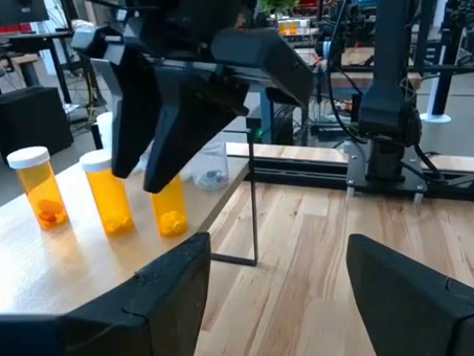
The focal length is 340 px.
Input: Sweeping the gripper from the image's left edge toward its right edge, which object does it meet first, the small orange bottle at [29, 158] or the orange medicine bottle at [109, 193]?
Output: the small orange bottle
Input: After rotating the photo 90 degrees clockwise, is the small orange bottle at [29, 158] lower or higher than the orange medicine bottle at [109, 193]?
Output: higher
